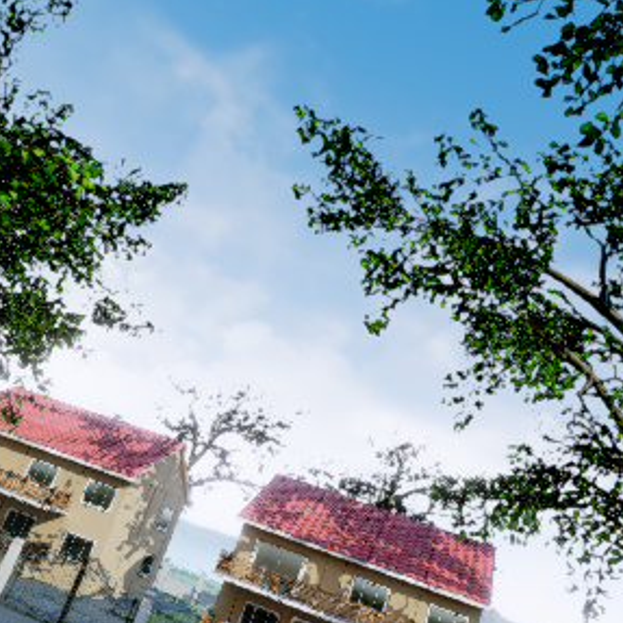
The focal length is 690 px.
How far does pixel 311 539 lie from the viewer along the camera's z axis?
37108mm

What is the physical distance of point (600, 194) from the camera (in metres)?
29.9

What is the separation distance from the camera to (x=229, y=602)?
36927mm

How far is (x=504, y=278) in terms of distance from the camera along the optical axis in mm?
24078

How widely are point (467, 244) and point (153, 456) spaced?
27.4 metres

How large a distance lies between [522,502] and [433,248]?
17.0 m

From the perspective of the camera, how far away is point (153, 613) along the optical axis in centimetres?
4253

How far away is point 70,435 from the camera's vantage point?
4316cm

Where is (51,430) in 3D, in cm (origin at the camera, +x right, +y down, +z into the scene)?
(-1626, 742, 4299)

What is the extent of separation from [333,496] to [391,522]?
399cm

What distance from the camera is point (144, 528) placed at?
43710 mm

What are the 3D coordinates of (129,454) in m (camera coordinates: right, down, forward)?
(-11.17, 8.72, 42.30)

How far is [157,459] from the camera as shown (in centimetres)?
4245

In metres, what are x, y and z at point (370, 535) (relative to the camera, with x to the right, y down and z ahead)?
(3.18, 12.37, 38.96)

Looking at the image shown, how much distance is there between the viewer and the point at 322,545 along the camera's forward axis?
3675 centimetres

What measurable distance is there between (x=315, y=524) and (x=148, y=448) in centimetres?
1199
